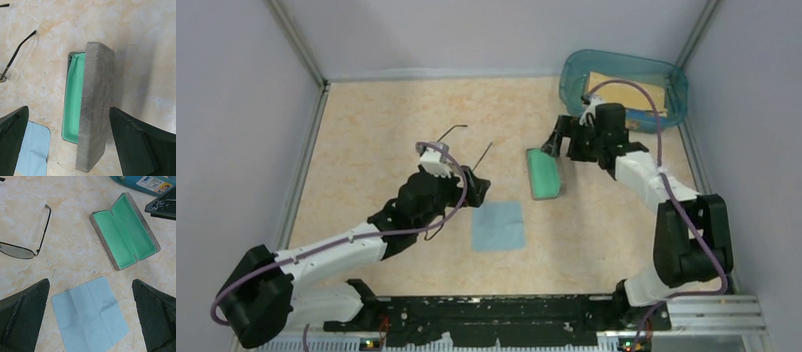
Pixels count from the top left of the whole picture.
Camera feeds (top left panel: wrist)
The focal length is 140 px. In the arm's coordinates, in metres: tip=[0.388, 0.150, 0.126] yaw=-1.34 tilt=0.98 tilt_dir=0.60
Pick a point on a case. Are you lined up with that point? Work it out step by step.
Case: pixel (97, 110)
Going straight down, the gripper lands at: (79, 106)
Error right in the picture ≈ 0.018 m
Error up in the picture ≈ -0.004 m
Picture right, in the arm's axes = (cos(yaw), sin(yaw)) = (cos(-1.34), sin(-1.34)) = (0.229, -0.973)
Picture up, in the arm's axes = (-sin(yaw), cos(yaw)) = (0.973, 0.229)
Move = error right × picture right + error up × picture up = 0.018 × (0.229, -0.973) + (-0.004) × (0.973, 0.229) = (0.000, -0.018) m
New position = tip + move = (0.388, 0.150) + (0.000, -0.018) = (0.388, 0.132) m
Length of the move = √(0.000² + (-0.018)²) = 0.018 m
Lined up (within 0.02 m)? 0.018 < 0.02, so yes
